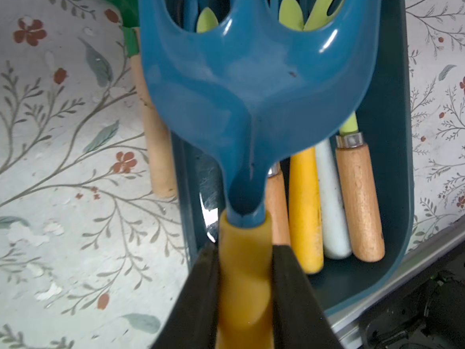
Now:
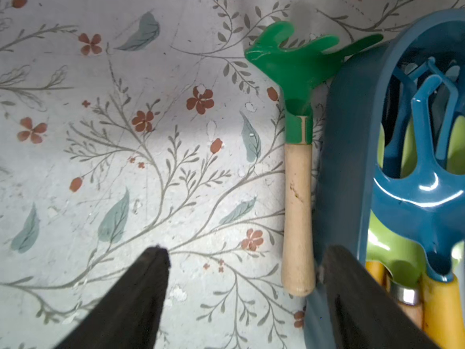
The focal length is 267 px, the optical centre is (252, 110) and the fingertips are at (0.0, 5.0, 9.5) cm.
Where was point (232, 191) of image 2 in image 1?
[89, 118]
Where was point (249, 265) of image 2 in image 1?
[127, 188]
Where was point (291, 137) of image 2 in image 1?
[131, 50]
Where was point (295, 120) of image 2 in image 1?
[130, 33]
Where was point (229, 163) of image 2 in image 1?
[79, 91]
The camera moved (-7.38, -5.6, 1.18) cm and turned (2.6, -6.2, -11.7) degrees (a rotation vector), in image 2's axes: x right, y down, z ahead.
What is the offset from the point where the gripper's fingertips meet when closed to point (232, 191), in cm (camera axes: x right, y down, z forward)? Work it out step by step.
Same point in image 1: (89, 118)
Lens distortion: small
Without the rotation = (89, 118) rotated by (-2.6, 6.2, 11.7) degrees = (127, 101)
Shift in x = 127 - 232 = -105 px
Pixels from centre = 127 - 252 = -125 px
Depth = (focal length * move right - pixels from centre * move ahead) / shift = (267 * (-7.38) - (-125) * 1.18) / (-105) = (-1970.46 - (-147.5)) / (-105) = -1822.96 / (-105) = 17.4 cm
Right of the camera ≈ -1.3 cm
Down from the camera ≈ 4.9 cm
From the fingertips = (right, down, depth) - fingertips = (-1.3, 4.9, 17.4) - (0.0, 5.0, 9.5) = (-1.3, -0.1, 7.9) cm
If I closed now, would that point be between the fingertips? no
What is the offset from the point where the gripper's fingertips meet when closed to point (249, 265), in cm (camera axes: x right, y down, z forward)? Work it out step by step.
Same point in image 1: (127, 188)
Lens distortion: small
Without the rotation = (127, 188) rotated by (-2.6, 6.2, 11.7) degrees = (146, 174)
Shift in x = 146 - 249 = -103 px
Pixels from centre = 146 - 252 = -106 px
Depth = (focal length * move right - pixels from centre * move ahead) / shift = (267 * (-7.38) - (-106) * 1.18) / (-103) = (-1970.46 - (-125.08)) / (-103) = -1845.38 / (-103) = 17.9 cm
Right of the camera ≈ -0.2 cm
Down from the camera ≈ 9.8 cm
From the fingertips = (right, down, depth) - fingertips = (-0.2, 9.8, 17.9) - (0.0, 5.0, 9.5) = (-0.2, 4.8, 8.4) cm
If I closed now, would that point be between the fingertips? no
